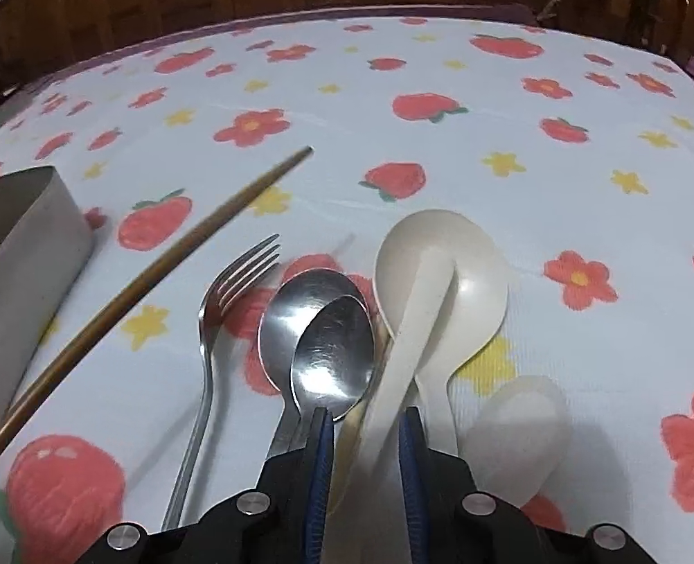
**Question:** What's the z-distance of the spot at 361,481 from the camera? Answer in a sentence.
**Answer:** Along the camera's viewing axis, the spot at 361,481 is 12.4cm out.

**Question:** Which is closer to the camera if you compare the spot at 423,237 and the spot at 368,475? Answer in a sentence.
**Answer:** Of the two, the spot at 423,237 and the spot at 368,475, the one nearest the camera is the spot at 368,475.

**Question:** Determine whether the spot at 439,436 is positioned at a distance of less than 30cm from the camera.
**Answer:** Yes

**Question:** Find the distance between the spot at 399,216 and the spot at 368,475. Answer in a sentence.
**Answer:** The actual distance between the spot at 399,216 and the spot at 368,475 is close to 12.8cm.

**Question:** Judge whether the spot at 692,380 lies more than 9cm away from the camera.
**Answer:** Yes

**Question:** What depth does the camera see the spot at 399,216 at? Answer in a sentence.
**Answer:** The distance between the camera and the spot at 399,216 comes out to 21.1cm.

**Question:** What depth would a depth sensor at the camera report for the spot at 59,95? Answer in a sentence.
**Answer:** Judging by eye, the spot at 59,95 is 52.4cm from the camera.

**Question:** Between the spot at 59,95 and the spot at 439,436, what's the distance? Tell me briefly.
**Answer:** The spot at 59,95 and the spot at 439,436 are 72.6cm apart.

